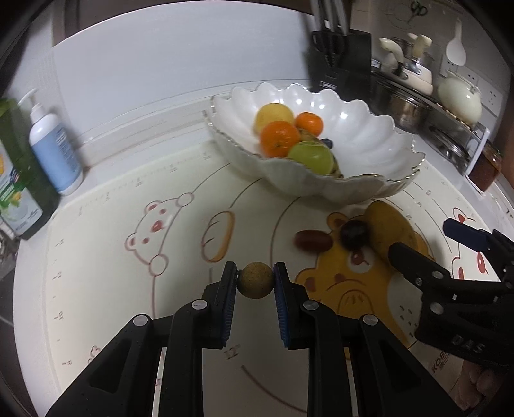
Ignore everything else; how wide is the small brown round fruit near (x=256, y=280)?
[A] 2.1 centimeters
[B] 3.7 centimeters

[A]

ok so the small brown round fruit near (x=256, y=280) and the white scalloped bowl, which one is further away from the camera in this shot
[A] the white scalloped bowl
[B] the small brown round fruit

[A]

